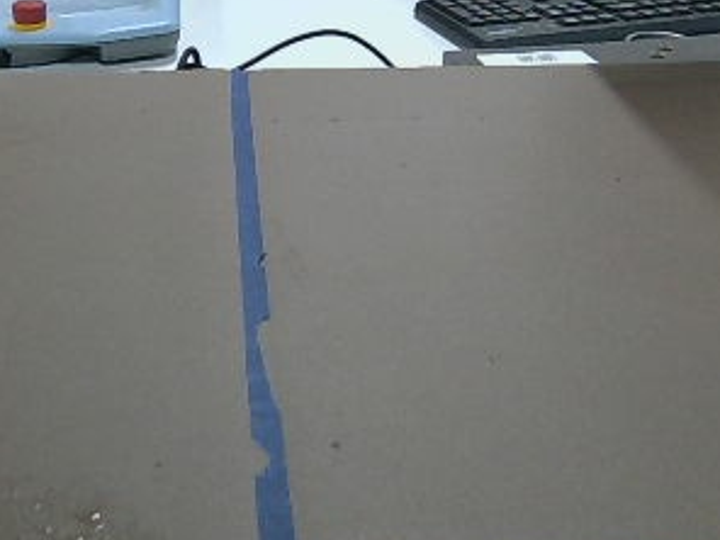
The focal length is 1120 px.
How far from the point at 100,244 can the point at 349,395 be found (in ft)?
0.46

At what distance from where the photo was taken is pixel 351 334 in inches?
16.10

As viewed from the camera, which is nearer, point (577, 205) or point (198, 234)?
point (198, 234)

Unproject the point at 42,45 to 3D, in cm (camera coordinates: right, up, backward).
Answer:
(-26.2, 18.6, -90.6)

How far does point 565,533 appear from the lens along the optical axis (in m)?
0.33

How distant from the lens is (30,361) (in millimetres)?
384

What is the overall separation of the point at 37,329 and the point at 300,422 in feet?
0.35

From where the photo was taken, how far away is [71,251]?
1.486 feet

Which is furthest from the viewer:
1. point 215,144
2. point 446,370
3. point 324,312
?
point 215,144

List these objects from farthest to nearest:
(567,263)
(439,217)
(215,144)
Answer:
(215,144) → (439,217) → (567,263)

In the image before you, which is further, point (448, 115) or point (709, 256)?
point (448, 115)

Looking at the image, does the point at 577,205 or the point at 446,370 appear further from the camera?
the point at 577,205

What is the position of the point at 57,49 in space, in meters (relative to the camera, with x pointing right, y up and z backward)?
(-0.256, 0.186, -0.931)

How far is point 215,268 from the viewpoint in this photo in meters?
0.45

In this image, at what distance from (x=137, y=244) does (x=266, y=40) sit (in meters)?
0.58

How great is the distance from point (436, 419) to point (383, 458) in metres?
0.03

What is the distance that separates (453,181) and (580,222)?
0.06 m

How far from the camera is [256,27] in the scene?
1.04m

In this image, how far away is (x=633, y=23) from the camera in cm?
102.9

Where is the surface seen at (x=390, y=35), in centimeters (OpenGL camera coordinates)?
(2.8, 21.6, -103.0)

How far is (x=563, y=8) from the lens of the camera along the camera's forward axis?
3.474 feet

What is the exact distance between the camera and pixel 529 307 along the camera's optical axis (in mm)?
431

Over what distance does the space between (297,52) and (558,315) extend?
0.60 m
